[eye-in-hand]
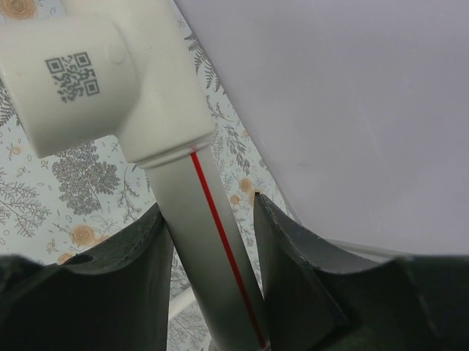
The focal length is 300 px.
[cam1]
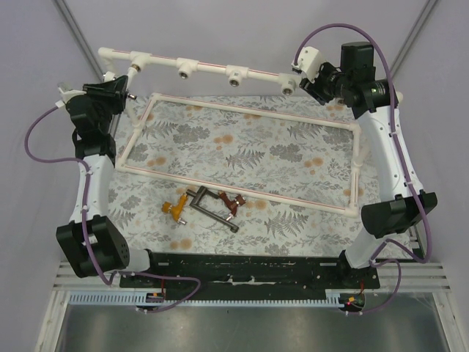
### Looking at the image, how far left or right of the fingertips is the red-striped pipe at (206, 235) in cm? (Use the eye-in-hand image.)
left by 0.3

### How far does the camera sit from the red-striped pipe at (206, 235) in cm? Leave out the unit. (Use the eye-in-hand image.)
10.8

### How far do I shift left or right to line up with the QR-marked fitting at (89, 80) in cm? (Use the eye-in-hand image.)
left by 3.2

